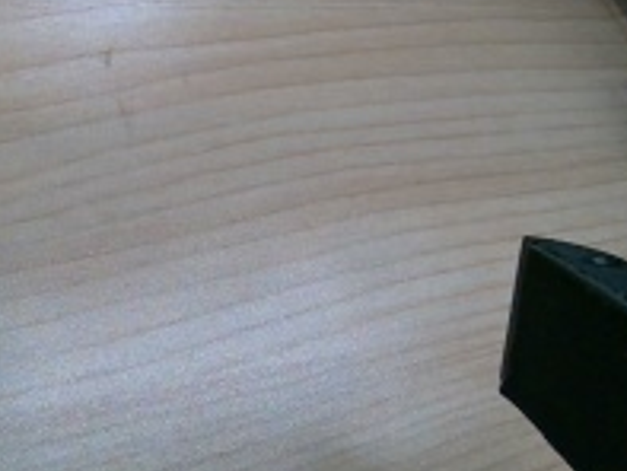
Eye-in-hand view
The range offset of the point at (297,100) beyond the point at (173,268) is 3.4 cm.
The straight-line distance between the point at (218,399) and the point at (482,307) is 5.8 cm.
Of the point at (151,453) and the point at (46,116), the lower depth value goes to the point at (151,453).
From where the picture was taken, the point at (218,399) is about 11.1 cm away.
Of the point at (482,307) and the point at (389,87), the one sitting further away is the point at (389,87).
